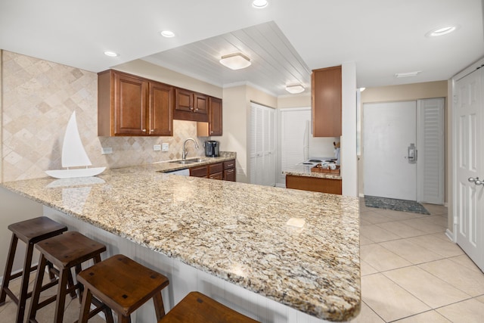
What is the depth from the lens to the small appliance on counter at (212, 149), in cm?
451.2
